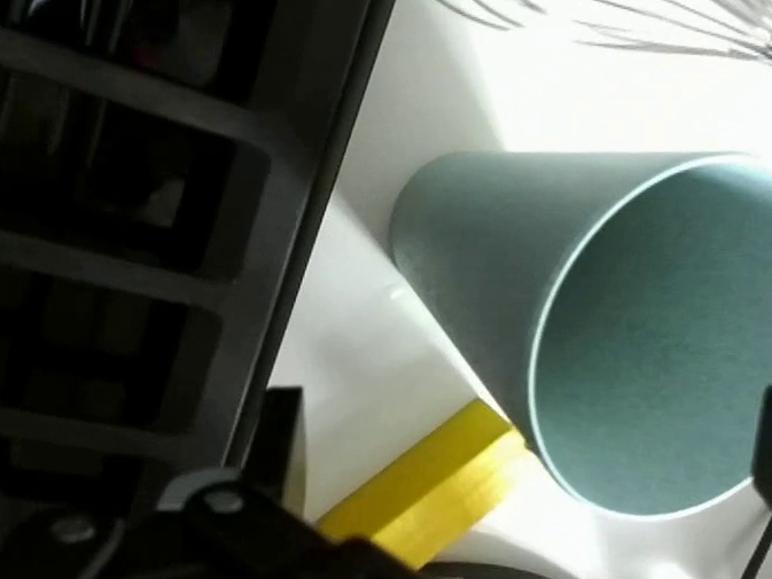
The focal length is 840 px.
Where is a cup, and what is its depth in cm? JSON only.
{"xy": [626, 279], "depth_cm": 27.0}
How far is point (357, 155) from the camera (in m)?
0.291
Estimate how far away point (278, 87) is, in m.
0.241
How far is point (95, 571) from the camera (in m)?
0.099
